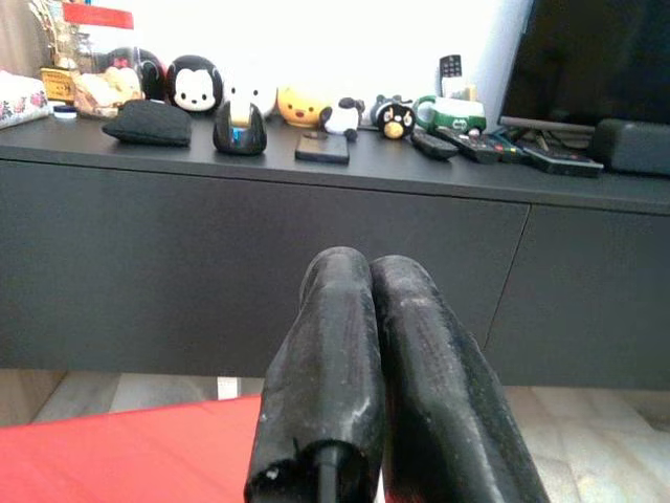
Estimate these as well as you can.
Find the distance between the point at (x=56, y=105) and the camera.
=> 68.0 cm.
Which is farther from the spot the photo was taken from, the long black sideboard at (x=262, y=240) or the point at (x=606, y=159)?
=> My answer is the point at (x=606, y=159).
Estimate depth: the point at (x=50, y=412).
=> Around 80.4 cm.
